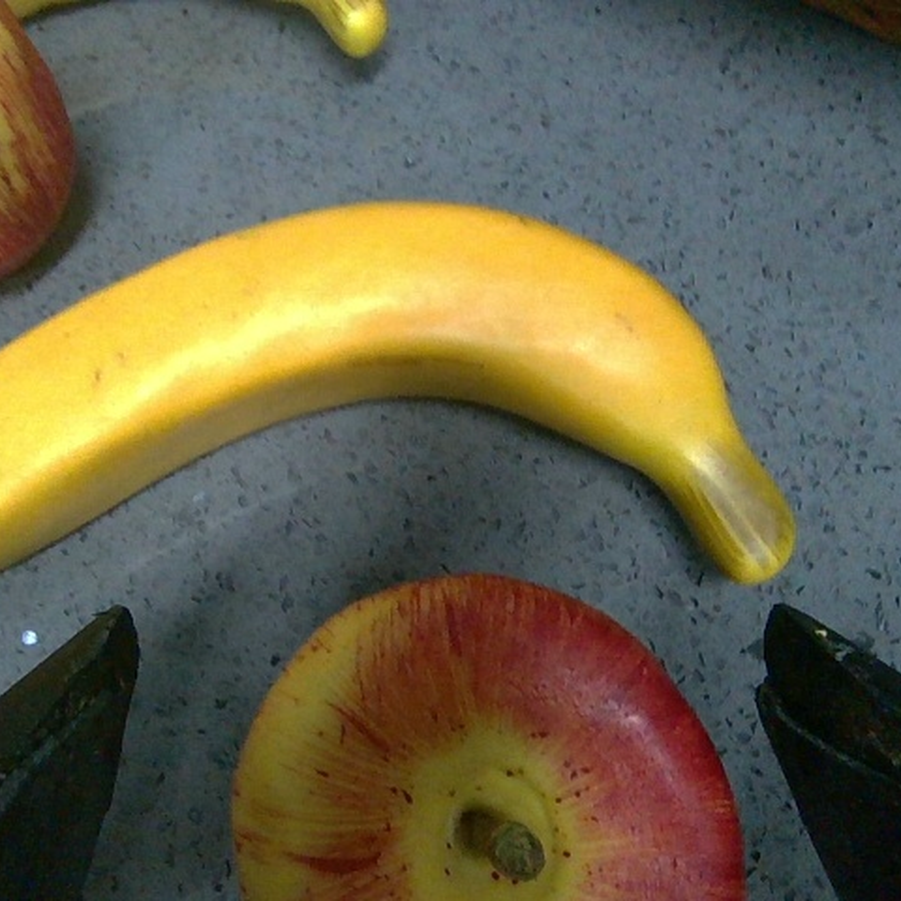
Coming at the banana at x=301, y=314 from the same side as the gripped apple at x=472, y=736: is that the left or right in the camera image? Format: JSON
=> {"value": "right"}
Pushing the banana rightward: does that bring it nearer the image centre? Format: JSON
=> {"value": "yes"}
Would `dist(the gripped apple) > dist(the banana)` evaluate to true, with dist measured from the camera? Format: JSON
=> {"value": "no"}
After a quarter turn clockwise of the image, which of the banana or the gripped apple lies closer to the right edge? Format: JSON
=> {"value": "the banana"}
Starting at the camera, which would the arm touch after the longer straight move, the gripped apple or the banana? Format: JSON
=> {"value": "the banana"}
